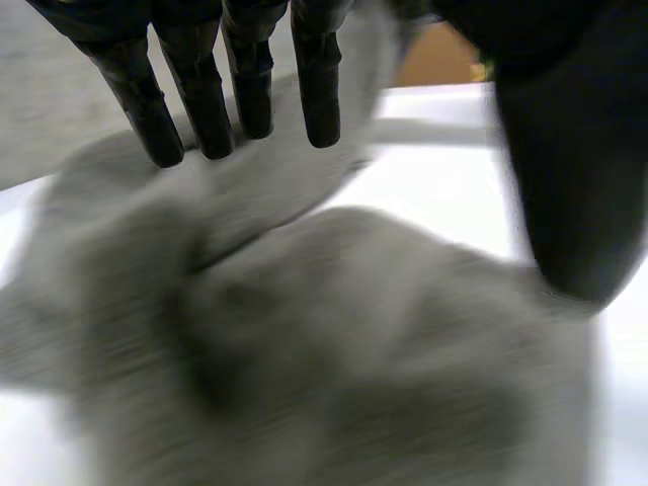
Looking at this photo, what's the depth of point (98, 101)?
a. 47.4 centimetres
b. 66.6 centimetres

b. 66.6 centimetres

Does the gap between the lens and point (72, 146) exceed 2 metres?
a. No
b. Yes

a. No

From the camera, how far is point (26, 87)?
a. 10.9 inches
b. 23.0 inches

b. 23.0 inches

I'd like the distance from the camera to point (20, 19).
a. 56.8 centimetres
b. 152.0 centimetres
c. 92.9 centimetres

a. 56.8 centimetres

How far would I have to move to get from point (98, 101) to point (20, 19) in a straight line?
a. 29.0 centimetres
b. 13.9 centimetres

b. 13.9 centimetres

